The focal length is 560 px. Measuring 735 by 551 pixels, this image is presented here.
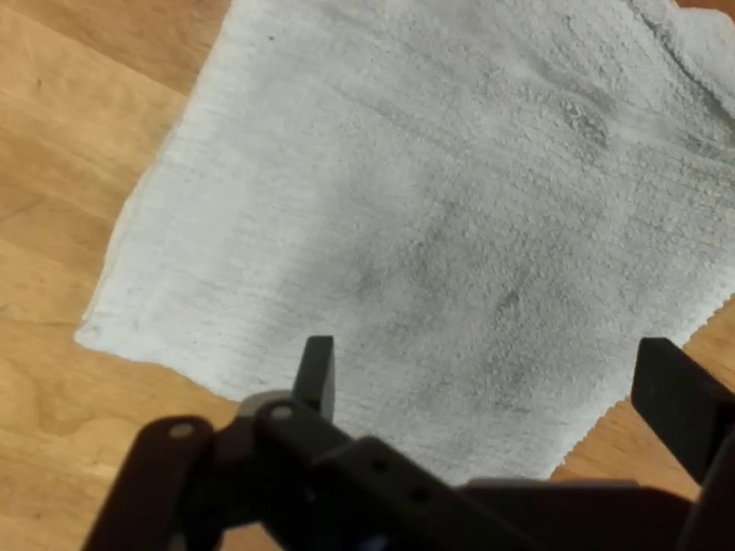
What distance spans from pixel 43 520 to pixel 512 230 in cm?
23.7

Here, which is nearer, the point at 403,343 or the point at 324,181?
the point at 324,181

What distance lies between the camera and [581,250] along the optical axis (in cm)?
23.5

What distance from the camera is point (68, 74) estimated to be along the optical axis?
19.8cm

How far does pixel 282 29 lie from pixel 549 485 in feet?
0.564

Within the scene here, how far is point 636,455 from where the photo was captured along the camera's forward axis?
268 mm

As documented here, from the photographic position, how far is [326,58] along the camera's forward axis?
203mm

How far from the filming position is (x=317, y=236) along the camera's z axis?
222 mm

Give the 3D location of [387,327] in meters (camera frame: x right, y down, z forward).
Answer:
(0.009, 0.022, 0.238)

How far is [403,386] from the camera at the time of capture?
0.806ft

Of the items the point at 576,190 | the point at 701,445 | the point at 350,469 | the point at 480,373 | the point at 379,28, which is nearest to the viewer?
the point at 350,469

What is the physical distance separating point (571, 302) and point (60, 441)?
224mm

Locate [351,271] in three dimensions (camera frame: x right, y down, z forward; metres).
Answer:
(-0.007, -0.002, 0.228)

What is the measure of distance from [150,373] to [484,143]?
163 mm

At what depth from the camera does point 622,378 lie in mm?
250

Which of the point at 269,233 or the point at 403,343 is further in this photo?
the point at 403,343

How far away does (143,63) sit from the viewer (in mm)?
199

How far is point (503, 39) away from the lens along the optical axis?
0.207 m

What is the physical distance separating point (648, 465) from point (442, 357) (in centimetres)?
12.1

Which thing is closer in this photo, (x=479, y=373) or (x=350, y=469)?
(x=350, y=469)

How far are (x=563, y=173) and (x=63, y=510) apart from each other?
256mm

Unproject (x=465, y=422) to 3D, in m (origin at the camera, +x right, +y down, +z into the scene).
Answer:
(0.044, 0.066, 0.252)

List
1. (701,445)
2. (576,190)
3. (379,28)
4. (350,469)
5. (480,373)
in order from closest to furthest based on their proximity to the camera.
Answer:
(350,469)
(701,445)
(379,28)
(576,190)
(480,373)
